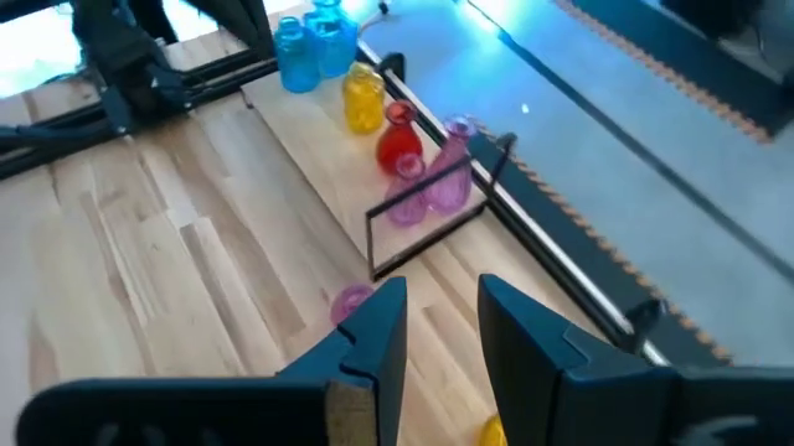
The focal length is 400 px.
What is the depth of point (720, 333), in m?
1.431
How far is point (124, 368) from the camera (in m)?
0.482
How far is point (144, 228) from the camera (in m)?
0.577
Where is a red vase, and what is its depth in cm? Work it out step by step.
Pixel: (398, 143)
Edge pixels: (378, 140), (415, 134)
Span in pixels = √((415 - 378)² + (140 - 134)²) = 37 px
True span ≈ 5.4 cm
Depth = focal length · true span / span in pixels = 400 · 5.4 / 37 = 58.4 cm
